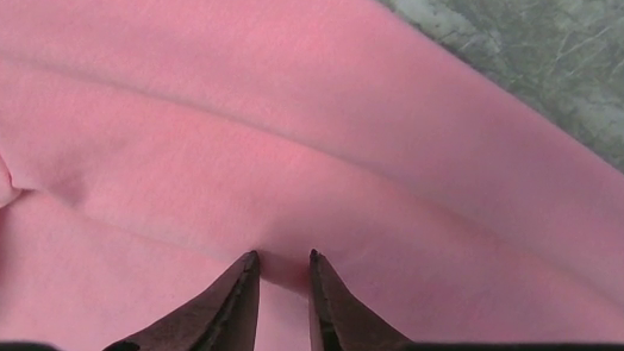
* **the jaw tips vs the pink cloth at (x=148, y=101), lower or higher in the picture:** Lower.
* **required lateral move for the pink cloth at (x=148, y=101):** Left.
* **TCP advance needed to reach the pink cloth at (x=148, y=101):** 3 cm.
